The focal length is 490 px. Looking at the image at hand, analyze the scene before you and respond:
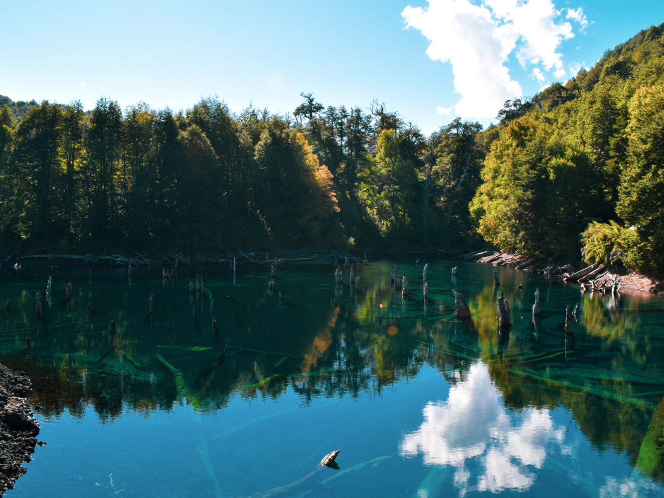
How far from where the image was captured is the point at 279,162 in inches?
2543

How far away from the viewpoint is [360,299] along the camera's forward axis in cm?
3407

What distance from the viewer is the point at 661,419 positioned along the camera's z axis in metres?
13.3

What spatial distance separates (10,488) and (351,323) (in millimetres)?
17851

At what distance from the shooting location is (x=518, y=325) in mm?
24932

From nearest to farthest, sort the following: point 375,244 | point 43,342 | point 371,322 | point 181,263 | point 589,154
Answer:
1. point 43,342
2. point 371,322
3. point 589,154
4. point 181,263
5. point 375,244

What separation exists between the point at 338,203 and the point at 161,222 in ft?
85.8

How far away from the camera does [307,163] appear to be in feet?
214

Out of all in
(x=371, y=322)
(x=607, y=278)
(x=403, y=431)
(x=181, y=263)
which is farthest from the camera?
(x=181, y=263)

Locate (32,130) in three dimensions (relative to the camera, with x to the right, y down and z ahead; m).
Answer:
(-33.21, -13.16, 56.05)

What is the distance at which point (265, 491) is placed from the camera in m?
10.6

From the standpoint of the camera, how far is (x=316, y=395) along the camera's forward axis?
16292 millimetres

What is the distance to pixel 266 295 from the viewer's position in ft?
118

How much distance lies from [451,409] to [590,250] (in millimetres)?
29521

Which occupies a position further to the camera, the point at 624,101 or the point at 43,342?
the point at 624,101

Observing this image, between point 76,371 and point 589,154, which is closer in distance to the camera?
point 76,371

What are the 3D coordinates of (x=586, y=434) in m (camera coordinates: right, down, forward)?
(6.77, 4.94, 12.70)

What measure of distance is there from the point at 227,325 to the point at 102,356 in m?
6.99

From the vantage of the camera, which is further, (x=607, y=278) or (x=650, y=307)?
(x=607, y=278)

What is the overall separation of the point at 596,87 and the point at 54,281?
68.4 meters

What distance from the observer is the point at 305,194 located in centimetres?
6452

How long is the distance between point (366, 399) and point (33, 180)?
54.6 meters

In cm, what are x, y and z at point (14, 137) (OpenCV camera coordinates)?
(-3648, -1285, 5825)
